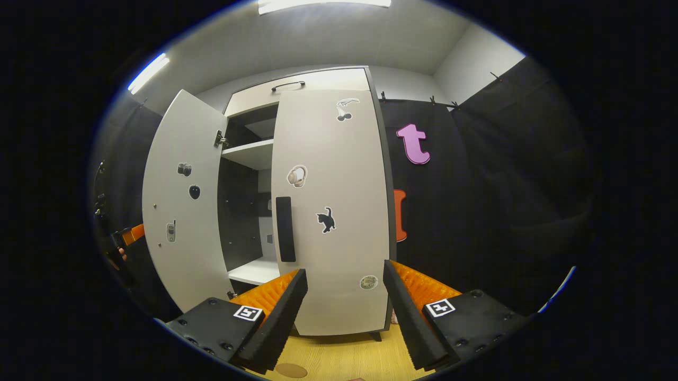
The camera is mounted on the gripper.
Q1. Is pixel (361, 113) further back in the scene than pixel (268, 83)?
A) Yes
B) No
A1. B) No

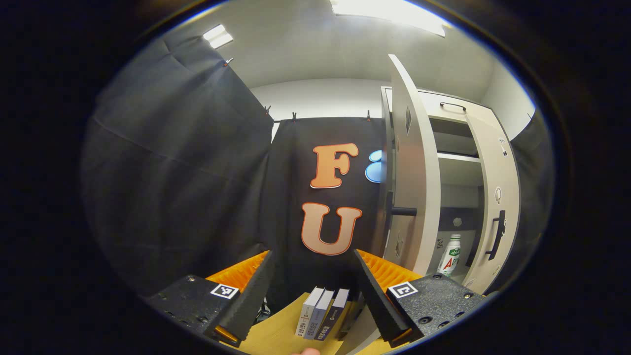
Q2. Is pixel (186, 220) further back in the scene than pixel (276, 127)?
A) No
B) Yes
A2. A) No

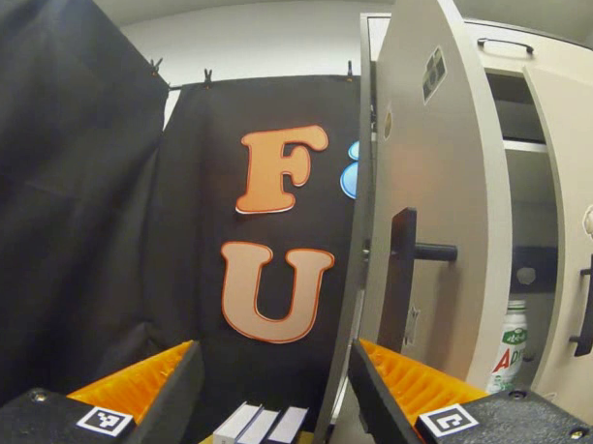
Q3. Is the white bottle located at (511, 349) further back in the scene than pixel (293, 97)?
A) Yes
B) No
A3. B) No

